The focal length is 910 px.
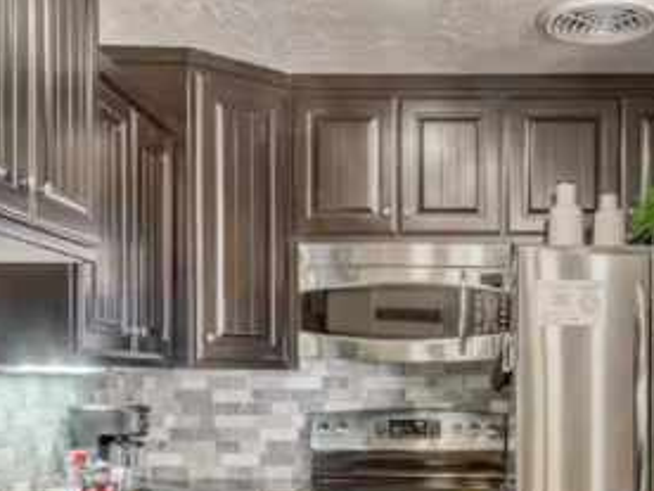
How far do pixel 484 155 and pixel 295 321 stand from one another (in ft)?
2.46

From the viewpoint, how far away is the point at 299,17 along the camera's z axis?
2.33m

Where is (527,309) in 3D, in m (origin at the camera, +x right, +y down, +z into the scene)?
(0.52, 0.16, 2.31)

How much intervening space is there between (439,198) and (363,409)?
2.35 feet

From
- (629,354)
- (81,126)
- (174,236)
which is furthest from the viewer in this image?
(174,236)

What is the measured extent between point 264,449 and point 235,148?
949 millimetres

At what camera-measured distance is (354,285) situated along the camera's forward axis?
2708mm

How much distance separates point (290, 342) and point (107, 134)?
81 cm

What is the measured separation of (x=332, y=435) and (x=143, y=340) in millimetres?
732

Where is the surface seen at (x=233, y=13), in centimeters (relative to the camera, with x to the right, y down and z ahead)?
(-21, -54, 234)

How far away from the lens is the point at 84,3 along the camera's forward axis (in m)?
1.60

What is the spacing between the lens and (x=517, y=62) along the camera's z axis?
2584 millimetres

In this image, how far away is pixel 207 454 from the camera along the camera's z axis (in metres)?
2.97

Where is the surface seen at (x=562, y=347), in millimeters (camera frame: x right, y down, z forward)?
(603, 258, 2272)

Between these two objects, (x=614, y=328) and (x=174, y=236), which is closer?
(x=614, y=328)

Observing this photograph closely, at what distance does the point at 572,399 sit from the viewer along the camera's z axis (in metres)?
2.25

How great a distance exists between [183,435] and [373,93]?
4.04 feet

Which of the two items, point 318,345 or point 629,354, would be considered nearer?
point 629,354

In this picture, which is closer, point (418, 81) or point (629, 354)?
point (629, 354)

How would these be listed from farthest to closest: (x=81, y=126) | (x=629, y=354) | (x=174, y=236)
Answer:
1. (x=174, y=236)
2. (x=629, y=354)
3. (x=81, y=126)

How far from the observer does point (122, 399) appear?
3012 millimetres

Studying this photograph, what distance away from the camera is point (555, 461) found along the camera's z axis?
2.24 metres

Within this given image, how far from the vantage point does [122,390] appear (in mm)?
3018
